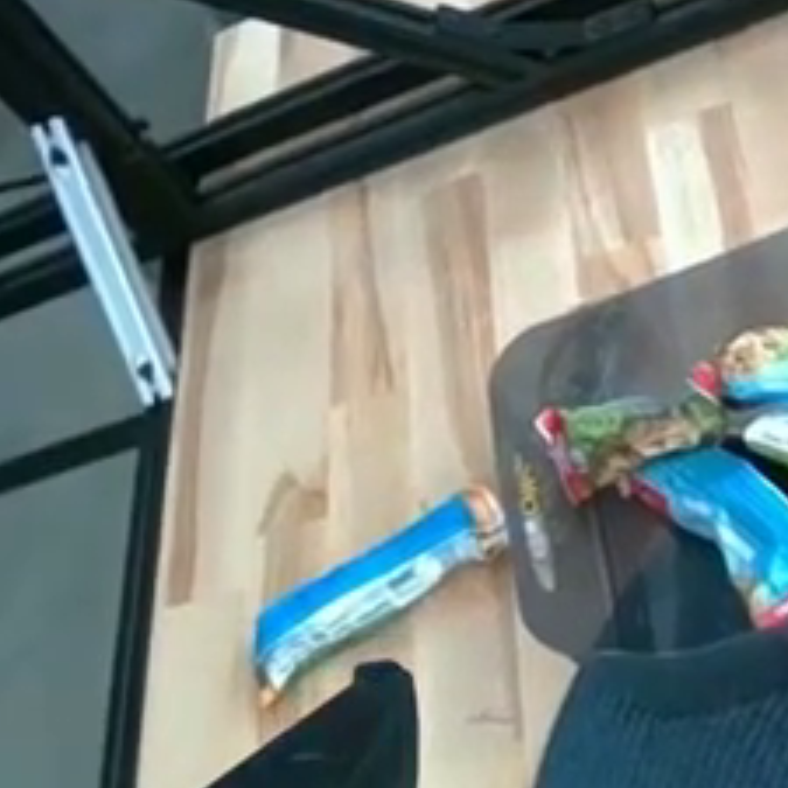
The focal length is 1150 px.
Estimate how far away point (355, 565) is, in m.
0.49
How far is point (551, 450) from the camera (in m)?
0.45
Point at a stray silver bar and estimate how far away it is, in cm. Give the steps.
Location: (75, 173)
Edges: (51, 119), (169, 400)
Span in pixels = √((169 − 51)² + (400 − 119)²) = 305 px
True span ≈ 15.4 cm
Depth = focal length × true span / span in pixels = 1150 × 15.4 / 305 = 58.1 cm
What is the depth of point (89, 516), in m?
1.86
